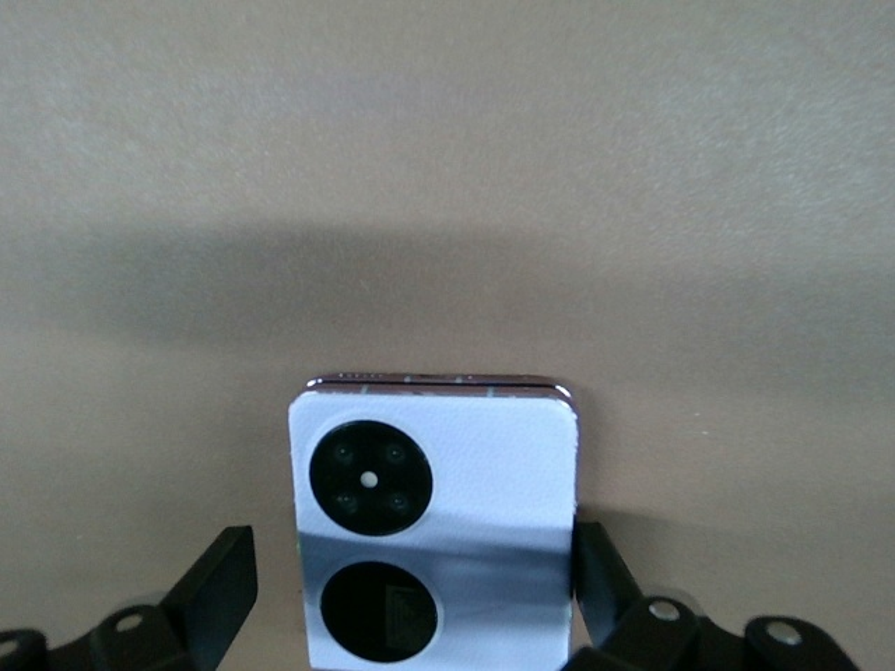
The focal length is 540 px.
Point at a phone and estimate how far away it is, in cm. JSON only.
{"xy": [437, 478], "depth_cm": 13.2}
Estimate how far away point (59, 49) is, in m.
0.140
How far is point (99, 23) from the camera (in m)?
0.137
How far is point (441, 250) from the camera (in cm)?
13.8
